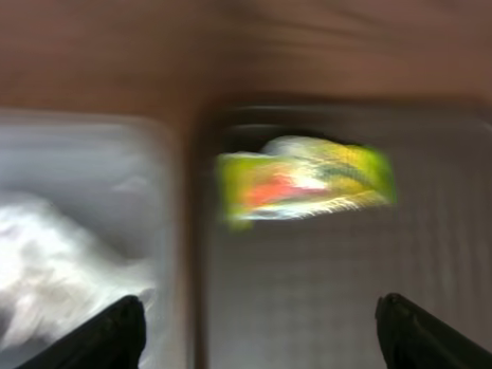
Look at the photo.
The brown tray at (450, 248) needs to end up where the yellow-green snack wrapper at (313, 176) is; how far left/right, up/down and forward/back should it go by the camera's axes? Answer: Left 11.9 centimeters, then up 6.0 centimeters, then back 2.6 centimeters.
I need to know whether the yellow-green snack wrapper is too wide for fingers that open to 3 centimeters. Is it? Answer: Yes.
